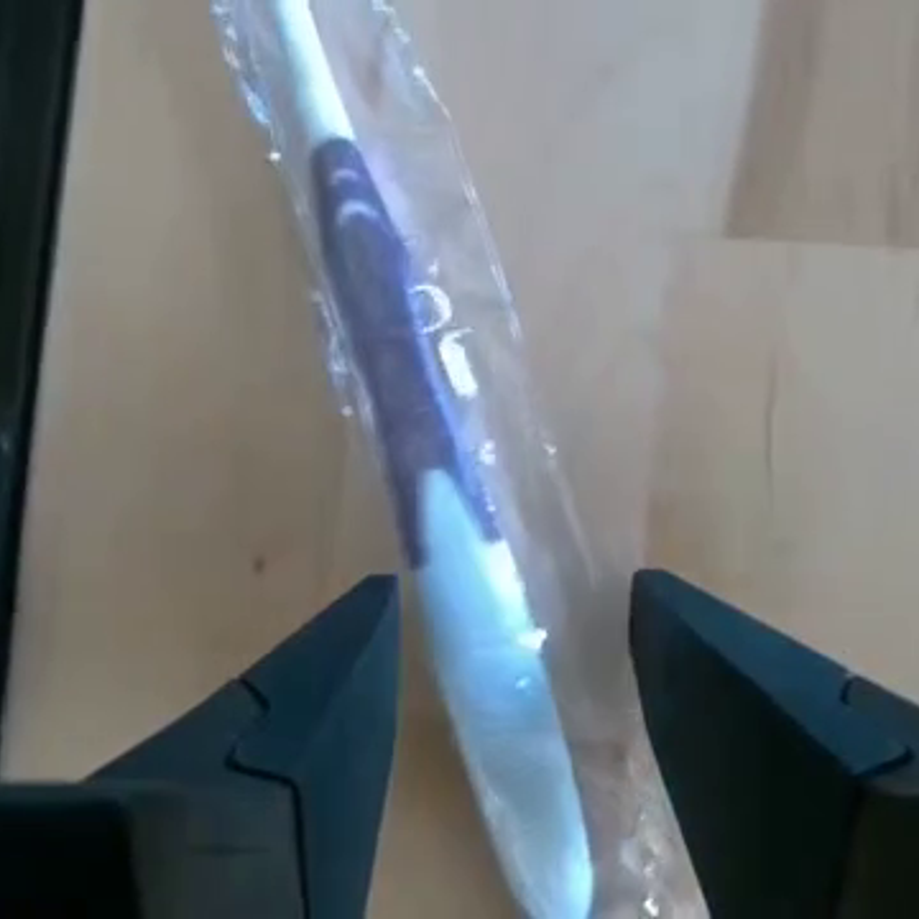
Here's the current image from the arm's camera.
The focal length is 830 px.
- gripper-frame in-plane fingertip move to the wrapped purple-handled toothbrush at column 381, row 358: left 2 centimetres / up 3 centimetres
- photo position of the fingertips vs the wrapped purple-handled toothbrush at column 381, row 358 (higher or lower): lower
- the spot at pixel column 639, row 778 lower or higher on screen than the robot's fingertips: lower
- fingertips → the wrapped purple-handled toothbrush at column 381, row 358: 4 centimetres
